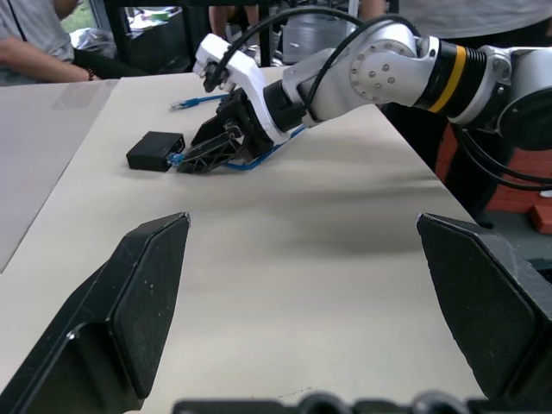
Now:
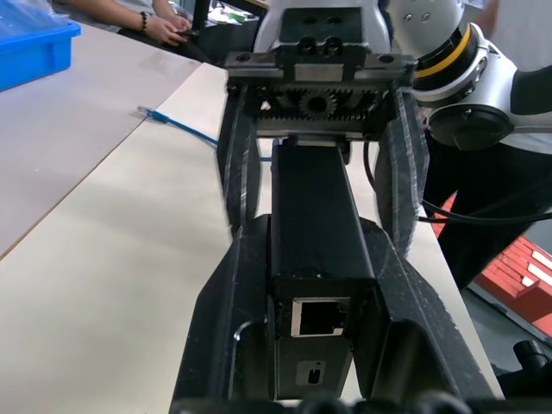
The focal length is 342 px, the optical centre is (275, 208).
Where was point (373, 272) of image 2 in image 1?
on the gripper
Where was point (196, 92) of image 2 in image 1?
[119, 113]
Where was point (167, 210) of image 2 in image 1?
hidden
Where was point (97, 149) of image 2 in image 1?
[16, 222]
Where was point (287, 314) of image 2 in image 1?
on the gripper
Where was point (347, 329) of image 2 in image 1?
on the gripper
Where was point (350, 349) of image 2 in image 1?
on the gripper
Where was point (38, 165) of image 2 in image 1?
out of view
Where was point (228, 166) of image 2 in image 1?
moved
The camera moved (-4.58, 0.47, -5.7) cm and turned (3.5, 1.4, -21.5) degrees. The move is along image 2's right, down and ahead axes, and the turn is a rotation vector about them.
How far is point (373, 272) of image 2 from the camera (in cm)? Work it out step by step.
In image 1: it moves with the camera, so can't triangulate
Estimated depth ~ 6.5 cm
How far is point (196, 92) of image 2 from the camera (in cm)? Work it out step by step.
In image 1: (119, 113)
Lens distortion: small
Corrected for the turn = (119, 113) rotated by (-3.5, -1.4, 21.5) degrees = (154, 83)
Shift in x = 154 - 196 = -42 px
Pixels from centre = 154 - 275 = -121 px
Depth = (focal length * move right - pixels from centre * move ahead) / shift = (342 * (-4.58) - (-121) * (-5.7)) / (-42) = (-1566.36 - 689.7) / (-42) = -2256.06 / (-42) = 53.7 cm
